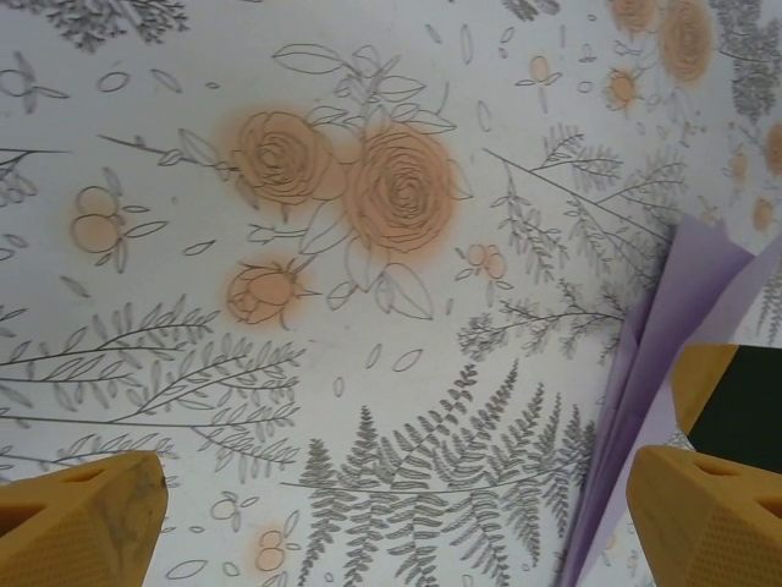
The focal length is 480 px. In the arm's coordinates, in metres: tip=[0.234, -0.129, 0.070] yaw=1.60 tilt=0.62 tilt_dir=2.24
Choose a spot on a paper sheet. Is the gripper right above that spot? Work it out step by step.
Paper sheet: pixel (332, 250)
Spot straight below the gripper: (293, 393)
Offset right in the picture ~ 0.014 m
Offset up in the picture ~ 0.044 m
Picture right, in the arm's axes = (cos(yaw), sin(yaw)) = (cos(1.60), sin(1.60)) = (-0.029, 1.000)
Picture up, in the arm's axes = (-sin(yaw), cos(yaw)) = (-1.000, -0.029)
Move = offset right * picture right + offset up * picture up = 0.014 * (-0.029, 1.000) + 0.044 * (-1.000, -0.029) = (-0.044, 0.013) m
Target = tip + move = (0.234, -0.129) + (-0.044, 0.013) = (0.190, -0.116) m
Distance to move = sqrt((-0.044)**2 + 0.013**2) = 0.046 m
Lined up (within 0.02 m)? 0.046 >= 0.02, so no
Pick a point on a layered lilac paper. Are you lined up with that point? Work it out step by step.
Layered lilac paper: pixel (712, 280)
Spot straight below the gripper: (293, 393)
Offset right in the picture ~ 0.218 m
Offset up in the picture ~ 0.025 m
Picture right, in the arm's axes = (cos(yaw), sin(yaw)) = (cos(1.60), sin(1.60)) = (-0.029, 1.000)
Picture up, in the arm's axes = (-sin(yaw), cos(yaw)) = (-1.000, -0.029)
Move = offset right * picture right + offset up * picture up = 0.218 * (-0.029, 1.000) + 0.025 * (-1.000, -0.029) = (-0.031, 0.217) m
Target = tip + move = (0.234, -0.129) + (-0.031, 0.217) = (0.203, 0.088) m
Distance to move = sqrt((-0.031)**2 + 0.217**2) = 0.219 m
Lined up (within 0.02 m)? 0.219 >= 0.02, so no
